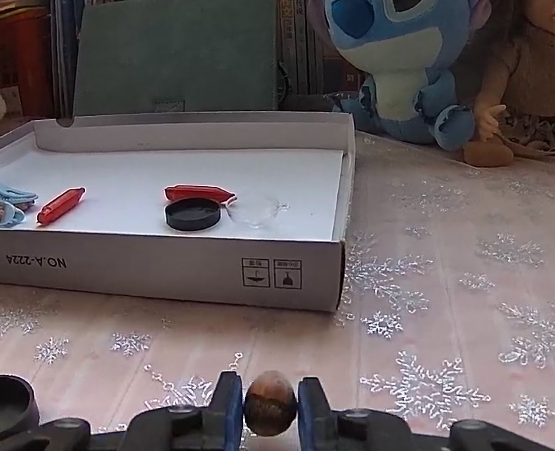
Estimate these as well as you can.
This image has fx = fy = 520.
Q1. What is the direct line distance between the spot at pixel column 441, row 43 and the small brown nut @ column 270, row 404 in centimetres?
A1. 37.2 cm.

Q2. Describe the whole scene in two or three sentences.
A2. A shallow light-coloured box holding a few small items sits on a pale pink surface decorated with silvery snowflakes. Behind it are a dark green upright panel, some books and soft toys. In the foreground, two dark gripper fingers are on either side of a small brown rounded object.

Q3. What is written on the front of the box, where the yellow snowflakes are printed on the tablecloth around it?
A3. The snowflakes are silvery white, not yellow; the box reads "NO.A-2224", upside down.

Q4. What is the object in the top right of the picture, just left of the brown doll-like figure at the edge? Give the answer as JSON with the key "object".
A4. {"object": "blue plush toy"}

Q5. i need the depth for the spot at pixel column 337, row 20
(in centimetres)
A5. 43.7 cm.

